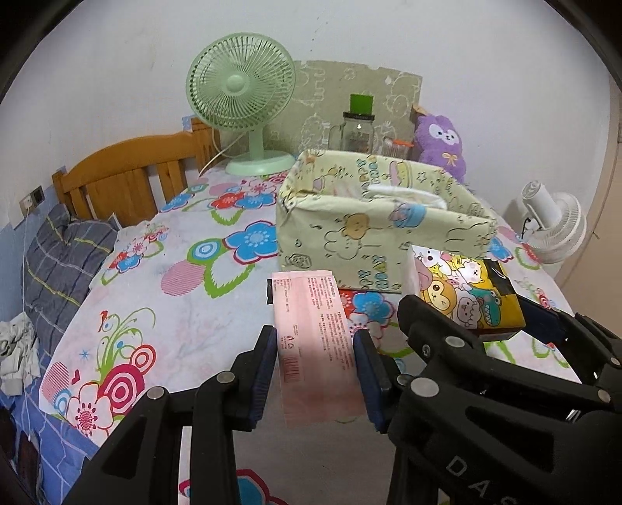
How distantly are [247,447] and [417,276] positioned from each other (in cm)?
14.8

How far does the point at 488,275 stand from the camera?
11.4 cm

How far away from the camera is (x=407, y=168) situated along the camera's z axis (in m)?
0.274

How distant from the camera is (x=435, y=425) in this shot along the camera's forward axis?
4.2cm

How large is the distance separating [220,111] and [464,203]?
0.425 meters

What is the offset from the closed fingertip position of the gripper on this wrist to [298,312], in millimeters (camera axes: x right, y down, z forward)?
(-8, -13, -4)

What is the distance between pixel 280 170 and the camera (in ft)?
1.621

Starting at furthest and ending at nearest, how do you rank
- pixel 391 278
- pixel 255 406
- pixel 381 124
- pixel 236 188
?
pixel 381 124 > pixel 236 188 > pixel 391 278 > pixel 255 406

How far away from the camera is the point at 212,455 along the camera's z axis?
0.137ft

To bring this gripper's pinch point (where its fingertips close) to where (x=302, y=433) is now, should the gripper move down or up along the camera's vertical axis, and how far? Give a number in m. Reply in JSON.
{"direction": "down", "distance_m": 0.073}

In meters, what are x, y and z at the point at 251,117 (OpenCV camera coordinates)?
(-0.117, -0.292, 0.374)

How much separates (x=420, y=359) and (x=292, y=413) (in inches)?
5.02

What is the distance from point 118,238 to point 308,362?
70.1cm

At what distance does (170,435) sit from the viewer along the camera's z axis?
52 millimetres

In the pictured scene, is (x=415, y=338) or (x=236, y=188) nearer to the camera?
(x=415, y=338)

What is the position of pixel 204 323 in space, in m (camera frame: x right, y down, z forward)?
(-0.098, 0.046, 0.197)

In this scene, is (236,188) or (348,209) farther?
(236,188)

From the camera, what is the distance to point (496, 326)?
0.312 ft

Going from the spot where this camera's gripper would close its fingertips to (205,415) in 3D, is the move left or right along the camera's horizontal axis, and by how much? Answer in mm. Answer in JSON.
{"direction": "left", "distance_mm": 31}

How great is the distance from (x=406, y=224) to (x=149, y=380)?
0.242 metres

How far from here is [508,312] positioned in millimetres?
97

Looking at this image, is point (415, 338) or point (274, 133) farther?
point (274, 133)

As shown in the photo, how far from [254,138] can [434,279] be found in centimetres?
51.6

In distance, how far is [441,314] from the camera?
0.285 ft

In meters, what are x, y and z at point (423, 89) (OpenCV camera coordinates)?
(0.297, -0.492, 0.453)

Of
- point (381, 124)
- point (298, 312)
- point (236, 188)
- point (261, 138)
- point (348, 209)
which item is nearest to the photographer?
point (298, 312)

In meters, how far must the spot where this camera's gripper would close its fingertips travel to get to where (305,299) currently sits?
0.020
